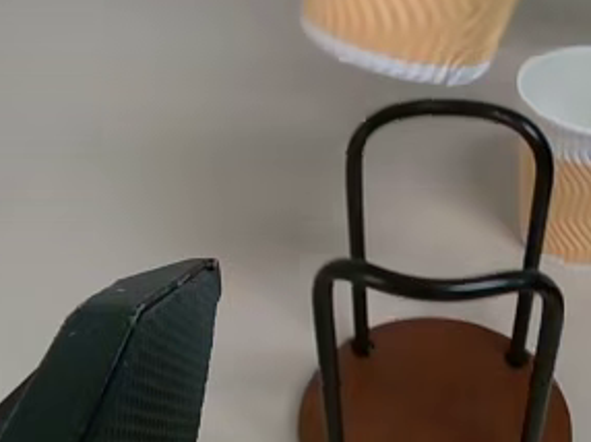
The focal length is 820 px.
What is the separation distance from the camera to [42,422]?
0.066 m

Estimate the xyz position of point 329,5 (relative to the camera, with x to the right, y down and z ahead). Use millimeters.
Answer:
(10, -62, 233)

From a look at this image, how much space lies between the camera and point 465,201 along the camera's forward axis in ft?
1.334

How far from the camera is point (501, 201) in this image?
40.5 centimetres

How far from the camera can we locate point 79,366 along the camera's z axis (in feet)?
0.236

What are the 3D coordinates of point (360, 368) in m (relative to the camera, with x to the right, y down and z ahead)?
(0.027, 0.060, 0.329)

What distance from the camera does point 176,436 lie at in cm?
8.6

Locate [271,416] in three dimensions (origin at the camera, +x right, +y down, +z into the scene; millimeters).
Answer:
(-9, 78, 326)

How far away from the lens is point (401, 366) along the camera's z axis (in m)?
0.328

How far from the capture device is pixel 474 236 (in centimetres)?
39.0

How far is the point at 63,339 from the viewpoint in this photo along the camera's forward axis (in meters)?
0.076

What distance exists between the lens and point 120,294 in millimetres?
85
